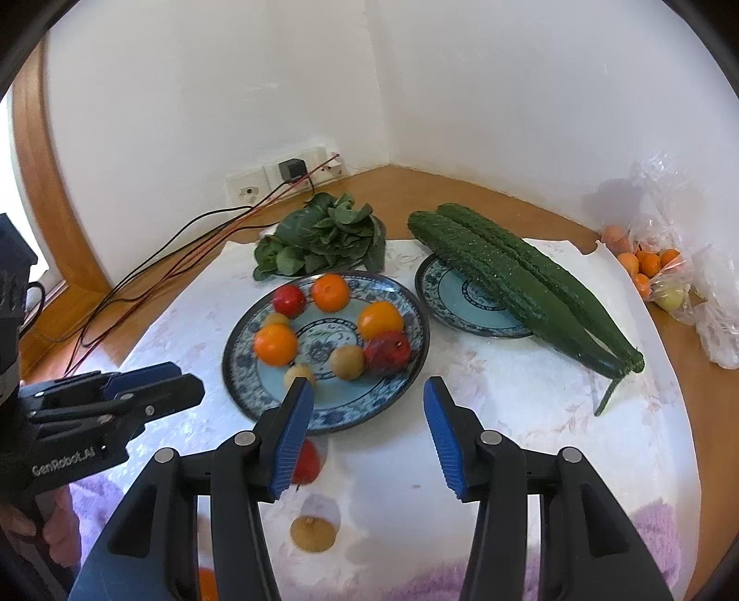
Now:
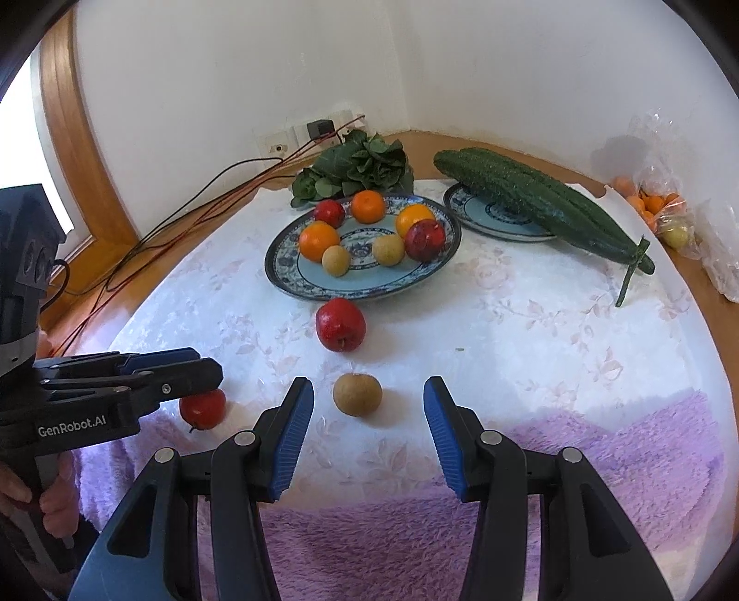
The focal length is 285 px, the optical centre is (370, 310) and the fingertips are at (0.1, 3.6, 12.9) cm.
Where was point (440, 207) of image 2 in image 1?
[409, 296]
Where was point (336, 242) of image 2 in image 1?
[292, 348]
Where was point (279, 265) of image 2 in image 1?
[236, 367]
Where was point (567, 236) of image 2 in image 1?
[550, 339]
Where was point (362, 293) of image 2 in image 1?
[318, 416]
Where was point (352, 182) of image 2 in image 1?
[316, 256]
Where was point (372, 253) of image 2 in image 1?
[332, 364]
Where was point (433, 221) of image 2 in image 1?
[397, 333]
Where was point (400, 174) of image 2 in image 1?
[369, 245]
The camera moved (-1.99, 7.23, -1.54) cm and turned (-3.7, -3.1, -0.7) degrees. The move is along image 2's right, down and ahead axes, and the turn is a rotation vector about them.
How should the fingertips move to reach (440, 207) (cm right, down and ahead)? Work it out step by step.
Match in image 1: (409, 296)
Lens distortion: too large to triangulate
Depth ≈ 25.8 cm
Right of the camera ≈ 6.8 cm
Down from the camera ≈ -10.0 cm
From the fingertips = (right, down, depth) − fingertips = (6.8, -10.0, 25.8) − (0.1, 3.6, 12.9) = (6.7, -13.6, 12.9) cm
Would the fingertips close on that exact spot? no
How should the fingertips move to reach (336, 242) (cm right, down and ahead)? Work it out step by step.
Match in image 1: (292, 348)
Lens distortion: small
Corrected for the turn = (292, 348) rotated by (3.7, 3.1, 0.7) degrees = (308, 328)
Disparity in y = 328 − 242 = 86 px
Pixels from centre = 328 − 310 = 18 px
Depth = (focal length × move down − pixels from centre × move ahead) / disparity = (285 × 7.23 − 18 × (-1.54)) / 86 = (2060.55 − (-27.72)) / 86 = 2088.27 / 86 = 24.3 cm
Right of the camera ≈ -3.0 cm
Down from the camera ≈ -6.0 cm
From the fingertips = (right, down, depth) − fingertips = (-3.0, -6.0, 24.3) − (0.1, 3.6, 12.9) = (-3.1, -9.6, 11.4) cm
Would the fingertips close on that exact spot? no
